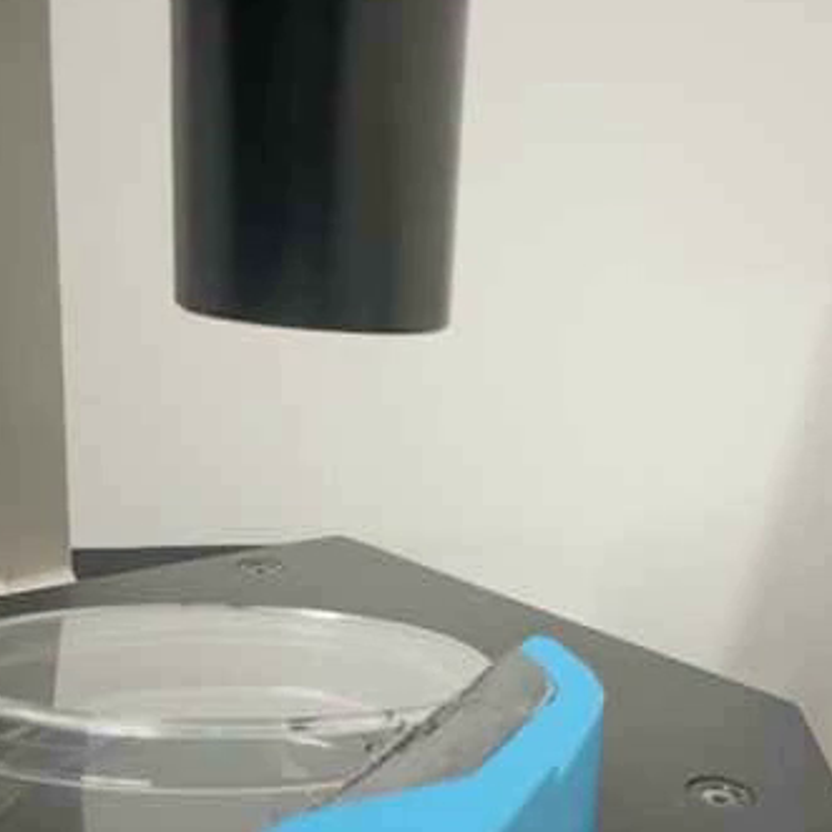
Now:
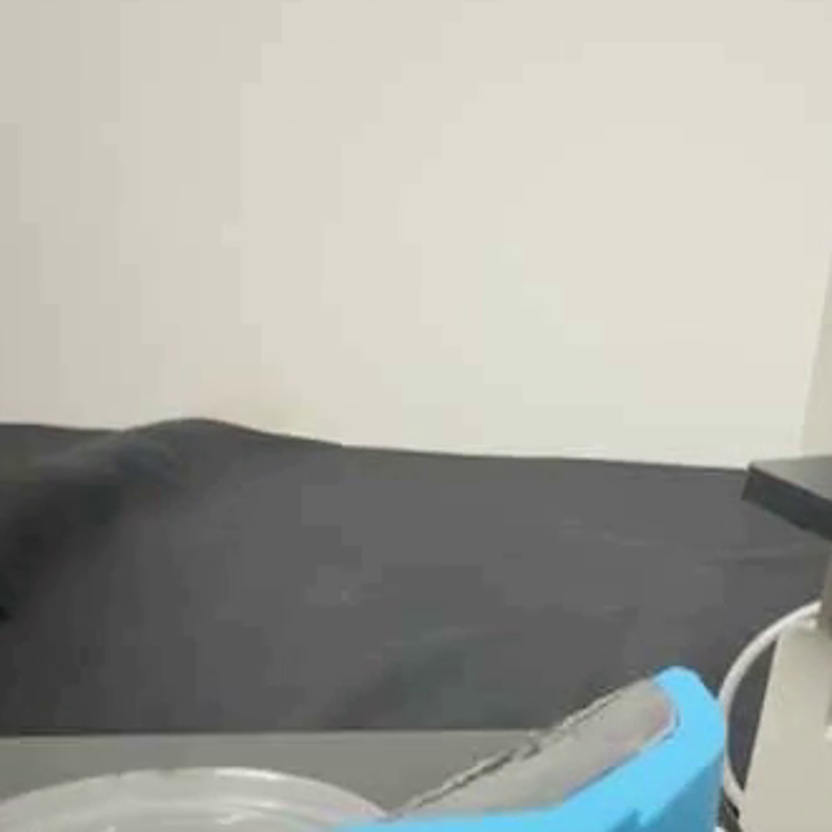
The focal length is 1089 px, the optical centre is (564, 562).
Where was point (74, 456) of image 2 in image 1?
out of view
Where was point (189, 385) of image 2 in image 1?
out of view
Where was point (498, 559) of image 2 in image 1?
out of view
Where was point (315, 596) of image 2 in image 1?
out of view
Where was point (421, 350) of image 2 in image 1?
out of view
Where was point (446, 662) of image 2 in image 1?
out of view
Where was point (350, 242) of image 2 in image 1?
out of view
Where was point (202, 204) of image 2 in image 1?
out of view
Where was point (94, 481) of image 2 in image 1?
out of view
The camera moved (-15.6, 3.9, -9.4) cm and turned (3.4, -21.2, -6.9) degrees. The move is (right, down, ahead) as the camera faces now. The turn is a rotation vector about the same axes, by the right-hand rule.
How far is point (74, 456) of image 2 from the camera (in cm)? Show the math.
In image 1: out of view, so can't triangulate
Depth by eye ≈ 82.0 cm
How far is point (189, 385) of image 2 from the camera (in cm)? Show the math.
In image 1: out of view, so can't triangulate
Depth by eye ≈ 108.6 cm
